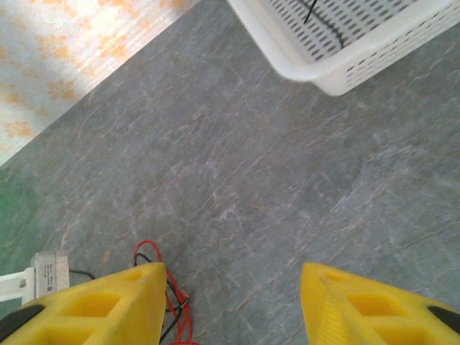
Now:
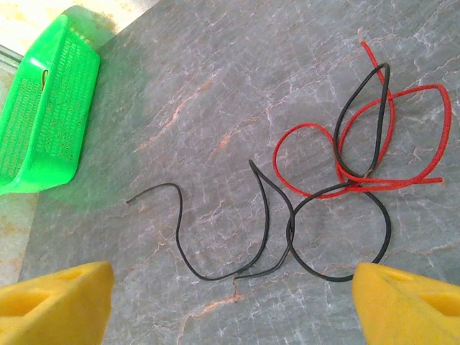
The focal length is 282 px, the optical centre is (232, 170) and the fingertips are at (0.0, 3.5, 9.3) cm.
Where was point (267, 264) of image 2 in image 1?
out of view
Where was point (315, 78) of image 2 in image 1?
[158, 197]
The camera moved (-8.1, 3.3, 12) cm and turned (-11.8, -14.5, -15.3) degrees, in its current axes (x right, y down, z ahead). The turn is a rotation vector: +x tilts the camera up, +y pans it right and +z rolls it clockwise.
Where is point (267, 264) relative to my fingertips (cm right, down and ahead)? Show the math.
In image 1: out of view, so can't triangulate
Depth ≈ 25.7 cm
Right of the camera ≈ 3.1 cm
Down from the camera ≈ 8.7 cm
Offset = (right, down, depth) - fingertips = (3.1, 8.7, 25.7) - (0.0, 3.5, 9.3) = (3.1, 5.2, 16.4) cm
Between the fingers? no
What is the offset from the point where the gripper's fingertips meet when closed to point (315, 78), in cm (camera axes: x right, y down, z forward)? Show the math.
In image 1: (158, 197)
Lens distortion: small
Without the rotation = (158, 197) rotated by (11.8, 14.5, 15.3) degrees = (233, 129)
Shift in x = 233 - 315 = -82 px
Pixels from centre = 233 - 232 = 1 px
Depth = (focal length * move right - pixels from centre * move ahead) / shift = (282 * (-8.1) - 1 * 12) / (-82) = (-2284.2 - 12) / (-82) = -2296.2 / (-82) = 28.0 cm
Right of the camera = (x - centre x) * depth / focal length = (315 - 232) * 28.0 / 282 = 8.2 cm
Down from the camera = (y - centre y) * depth / focal length = (78 - 170) * 28.0 / 282 = -9.1 cm
Offset = (right, down, depth) - fingertips = (8.2, -9.1, 28.0) - (0.0, 3.5, 9.3) = (8.2, -12.6, 18.7) cm
Between the fingers? no
